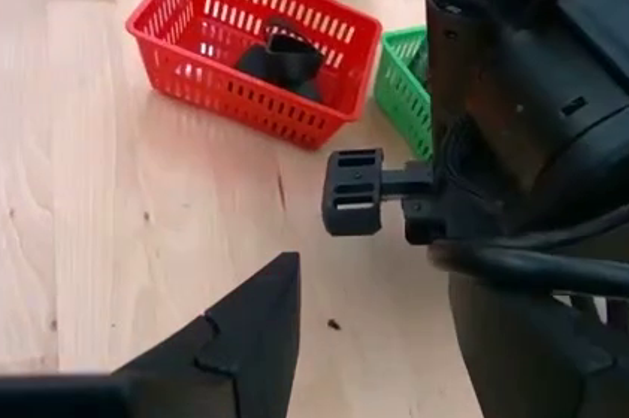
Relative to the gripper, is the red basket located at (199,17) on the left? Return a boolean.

true

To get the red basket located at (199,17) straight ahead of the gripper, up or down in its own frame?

up

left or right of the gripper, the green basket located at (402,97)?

right

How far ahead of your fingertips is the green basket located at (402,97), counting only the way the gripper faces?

28.6 centimetres

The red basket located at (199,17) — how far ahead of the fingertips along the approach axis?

31.6 centimetres

